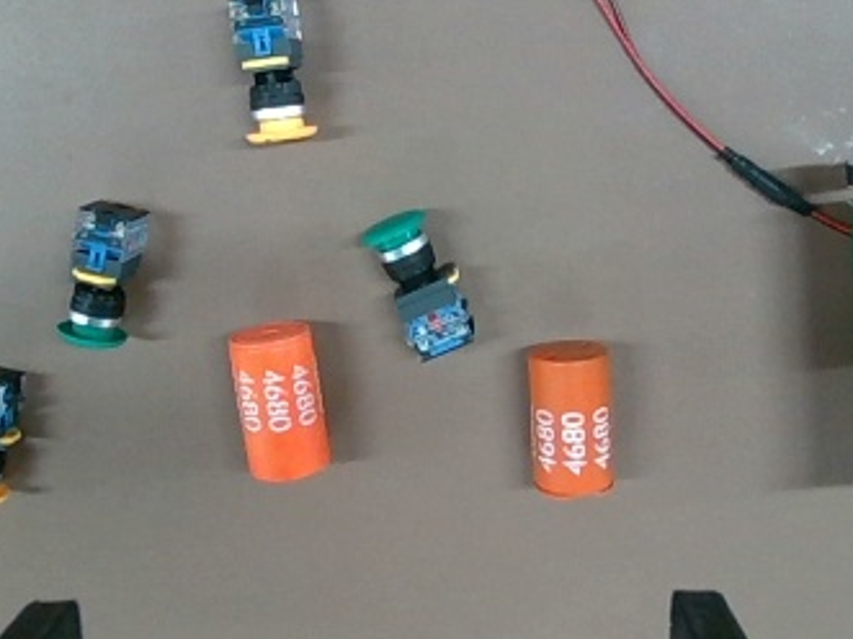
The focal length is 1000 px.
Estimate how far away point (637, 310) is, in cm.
57.1
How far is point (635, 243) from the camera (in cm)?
56.4
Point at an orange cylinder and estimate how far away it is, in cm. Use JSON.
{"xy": [274, 362], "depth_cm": 54.1}
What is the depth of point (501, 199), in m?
0.563
